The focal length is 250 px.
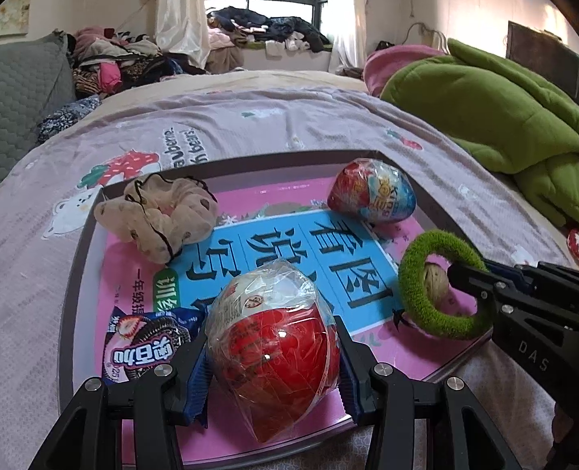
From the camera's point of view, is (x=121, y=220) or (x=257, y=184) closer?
(x=121, y=220)

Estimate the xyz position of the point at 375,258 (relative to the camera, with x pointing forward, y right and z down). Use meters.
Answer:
(0.190, 0.069, 0.018)

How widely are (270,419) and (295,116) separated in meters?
0.45

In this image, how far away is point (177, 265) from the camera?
16.9 centimetres

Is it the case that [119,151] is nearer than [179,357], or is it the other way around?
[179,357]

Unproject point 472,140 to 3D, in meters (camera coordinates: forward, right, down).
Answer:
(0.435, 0.423, -0.228)

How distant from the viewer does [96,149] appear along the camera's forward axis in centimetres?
32.0

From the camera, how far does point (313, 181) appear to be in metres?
0.26

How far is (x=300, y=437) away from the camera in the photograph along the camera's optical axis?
0.10 metres

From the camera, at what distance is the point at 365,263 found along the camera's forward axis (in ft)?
0.61

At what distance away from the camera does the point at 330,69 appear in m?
2.35

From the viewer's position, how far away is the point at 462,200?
27.5 cm

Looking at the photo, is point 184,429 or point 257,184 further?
point 257,184

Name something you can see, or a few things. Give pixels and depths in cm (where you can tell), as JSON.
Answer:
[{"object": "shallow box", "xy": [77, 263], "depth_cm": 13.0}, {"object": "beige scrunchie", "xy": [158, 216], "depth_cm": 13.7}, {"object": "ring", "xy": [437, 283]}, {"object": "cookie packet", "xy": [145, 344], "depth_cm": 10.0}]

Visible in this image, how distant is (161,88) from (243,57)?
5.262ft

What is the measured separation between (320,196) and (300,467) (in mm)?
220

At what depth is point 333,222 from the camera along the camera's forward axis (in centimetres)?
21.5

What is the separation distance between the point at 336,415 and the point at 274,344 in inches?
3.06
